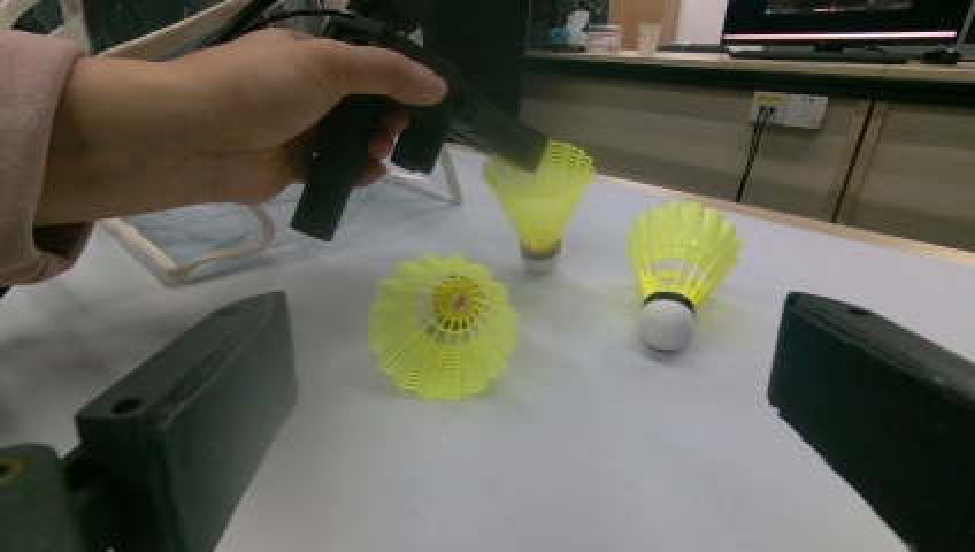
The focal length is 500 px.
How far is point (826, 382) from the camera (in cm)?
7.8
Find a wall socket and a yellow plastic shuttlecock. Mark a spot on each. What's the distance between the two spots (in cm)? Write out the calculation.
Wall socket: pixel (801, 109), depth ≈ 135.0 cm
Yellow plastic shuttlecock: pixel (442, 313), depth ≈ 25.8 cm
Offset in the image plane ≈ 100.4 cm
Depth offset = 135.0 - 25.8 = 109.2 cm
Distance = sqrt(offset in the image plane^2 + depth offset^2) = sqrt(100.4^2 + 109.2^2) = 148.3 cm
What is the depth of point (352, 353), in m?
0.255
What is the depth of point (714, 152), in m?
1.547
